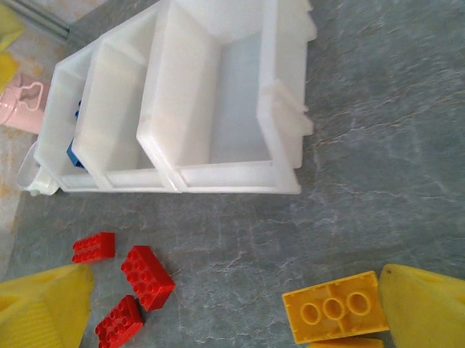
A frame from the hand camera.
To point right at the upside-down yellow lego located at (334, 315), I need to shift 63mm right and 88mm down.
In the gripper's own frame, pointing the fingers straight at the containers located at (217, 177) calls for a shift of 15mm left and 35mm down.
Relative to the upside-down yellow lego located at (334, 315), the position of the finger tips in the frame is higher.
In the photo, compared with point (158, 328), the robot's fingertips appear higher.
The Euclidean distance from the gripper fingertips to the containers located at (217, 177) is 145mm.
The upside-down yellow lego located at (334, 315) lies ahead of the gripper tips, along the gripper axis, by 53mm.
